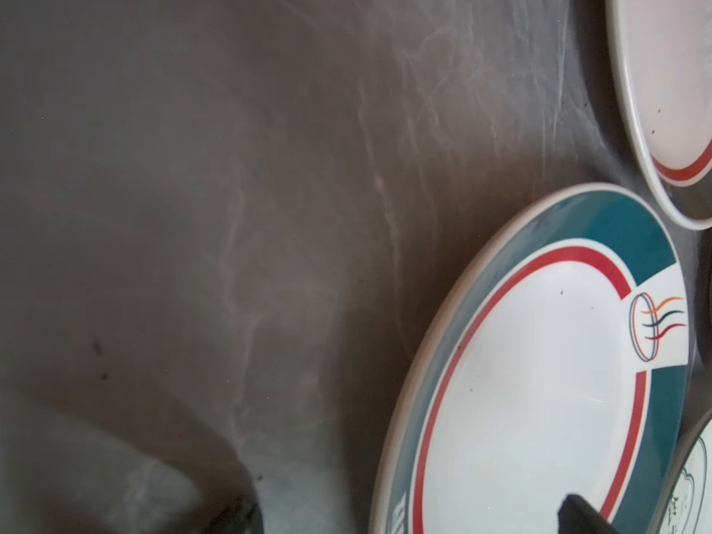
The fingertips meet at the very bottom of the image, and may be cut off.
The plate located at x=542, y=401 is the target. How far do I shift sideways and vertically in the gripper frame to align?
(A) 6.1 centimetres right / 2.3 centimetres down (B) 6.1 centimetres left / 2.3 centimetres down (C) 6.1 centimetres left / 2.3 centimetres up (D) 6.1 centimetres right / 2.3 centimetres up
A

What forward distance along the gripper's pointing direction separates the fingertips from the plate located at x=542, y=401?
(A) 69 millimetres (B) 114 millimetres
A

